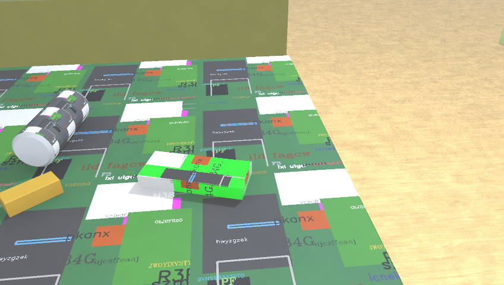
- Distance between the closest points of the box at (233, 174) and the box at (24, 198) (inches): 3.5 inches
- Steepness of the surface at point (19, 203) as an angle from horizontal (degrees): 90°
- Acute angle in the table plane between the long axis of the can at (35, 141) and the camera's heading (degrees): 2°
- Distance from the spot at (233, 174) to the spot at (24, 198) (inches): 9.4 inches
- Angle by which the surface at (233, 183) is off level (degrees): 0°
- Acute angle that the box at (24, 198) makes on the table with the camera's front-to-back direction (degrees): 45°
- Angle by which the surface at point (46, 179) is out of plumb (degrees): 90°
